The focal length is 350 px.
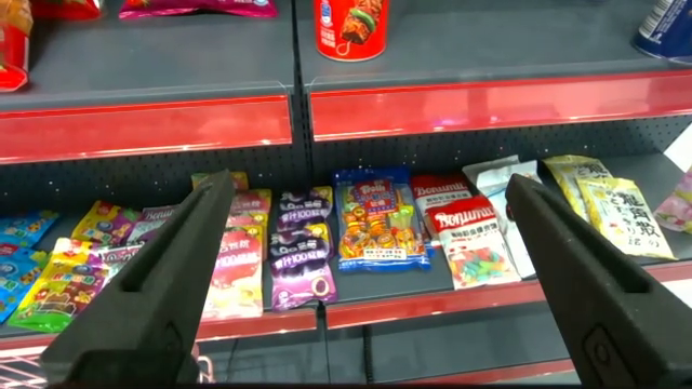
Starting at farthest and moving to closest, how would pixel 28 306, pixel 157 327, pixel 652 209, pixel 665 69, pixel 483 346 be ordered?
pixel 483 346 > pixel 652 209 > pixel 28 306 > pixel 665 69 > pixel 157 327

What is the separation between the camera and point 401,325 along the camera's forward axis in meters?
0.979

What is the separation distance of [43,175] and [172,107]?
0.603 meters

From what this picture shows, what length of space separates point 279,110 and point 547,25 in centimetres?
28.7

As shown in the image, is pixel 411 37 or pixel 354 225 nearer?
pixel 411 37

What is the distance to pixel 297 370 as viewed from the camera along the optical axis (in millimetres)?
907

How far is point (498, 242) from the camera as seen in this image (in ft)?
2.117

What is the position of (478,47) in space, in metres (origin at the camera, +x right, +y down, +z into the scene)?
(0.117, -0.143, 0.319)

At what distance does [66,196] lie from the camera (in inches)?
27.87

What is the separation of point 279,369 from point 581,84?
0.899 m

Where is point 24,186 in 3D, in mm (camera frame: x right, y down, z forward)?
(-644, -33, 675)

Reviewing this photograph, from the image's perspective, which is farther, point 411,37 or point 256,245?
point 256,245

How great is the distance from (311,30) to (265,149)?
0.372 m

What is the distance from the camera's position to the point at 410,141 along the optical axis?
73.6cm

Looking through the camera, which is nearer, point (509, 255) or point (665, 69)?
point (665, 69)

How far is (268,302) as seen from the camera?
58.9 centimetres

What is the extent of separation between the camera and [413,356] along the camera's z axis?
93.4 centimetres

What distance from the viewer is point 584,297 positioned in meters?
0.085

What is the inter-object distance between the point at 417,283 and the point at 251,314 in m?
0.289

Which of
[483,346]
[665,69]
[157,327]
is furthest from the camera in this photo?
[483,346]

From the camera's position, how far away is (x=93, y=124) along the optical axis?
26.8 cm

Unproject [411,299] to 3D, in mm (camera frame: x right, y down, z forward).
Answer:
(105, 168, 602)

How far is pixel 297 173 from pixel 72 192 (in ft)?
1.512
